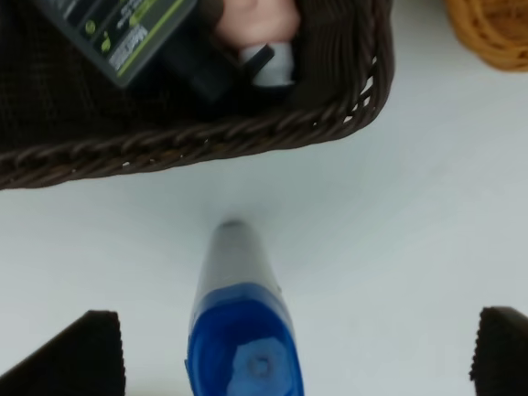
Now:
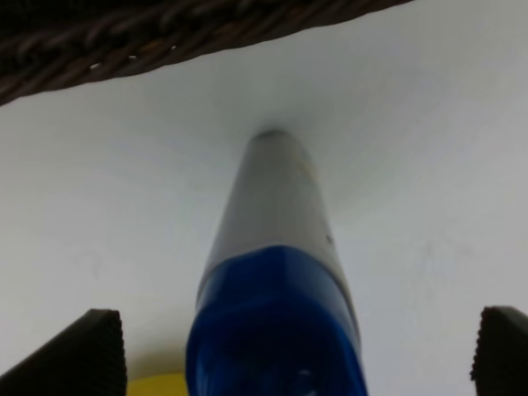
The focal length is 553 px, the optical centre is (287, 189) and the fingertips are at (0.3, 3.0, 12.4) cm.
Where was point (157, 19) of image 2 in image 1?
[173, 138]
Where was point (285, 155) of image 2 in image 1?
[242, 237]
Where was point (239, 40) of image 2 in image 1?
[226, 154]
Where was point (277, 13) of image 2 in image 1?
[252, 140]
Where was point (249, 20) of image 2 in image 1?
[233, 143]
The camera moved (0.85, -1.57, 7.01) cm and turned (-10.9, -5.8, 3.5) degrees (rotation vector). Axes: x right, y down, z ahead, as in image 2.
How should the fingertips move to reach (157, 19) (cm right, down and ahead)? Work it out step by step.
Match in image 1: (173, 138)
Lens distortion: small
Corrected for the turn = (173, 138) rotated by (10.9, 5.8, -3.5) degrees = (221, 36)
Parallax in x = 221 - 157 = 64 px
Pixels from centre = 221 - 287 = -66 px
Depth = (focal length * move right - pixels from centre * move ahead) / parallax = (553 * 0.85 - (-66) * 7.01) / 64 = (470.05 - (-462.66)) / 64 = 932.71 / 64 = 14.6 cm
Right of the camera = (x - centre x) * depth / focal length = (157 - 287) * 14.6 / 553 = -3.4 cm
Down from the camera = (y - centre y) * depth / focal length = (19 - 189) * 14.6 / 553 = -4.5 cm
Offset = (right, down, depth) - fingertips = (-3.4, -4.5, 14.6) - (0.3, 3.0, 12.4) = (-3.7, -7.5, 2.2) cm
If I closed now, would that point be between the fingertips? no
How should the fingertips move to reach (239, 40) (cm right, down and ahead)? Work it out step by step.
Match in image 1: (226, 154)
Lens distortion: small
Corrected for the turn = (226, 154) rotated by (10.9, 5.8, -3.5) degrees = (276, 49)
Parallax in x = 276 - 239 = 37 px
Pixels from centre = 276 - 287 = -11 px
Depth = (focal length * move right - pixels from centre * move ahead) / parallax = (553 * 0.85 - (-11) * 7.01) / 37 = (470.05 - (-77.11)) / 37 = 547.16 / 37 = 14.8 cm
Right of the camera = (x - centre x) * depth / focal length = (239 - 287) * 14.8 / 553 = -1.3 cm
Down from the camera = (y - centre y) * depth / focal length = (40 - 189) * 14.8 / 553 = -4.0 cm
Offset = (right, down, depth) - fingertips = (-1.3, -4.0, 14.8) - (0.3, 3.0, 12.4) = (-1.6, -7.0, 2.4) cm
If I closed now, would that point be between the fingertips? no
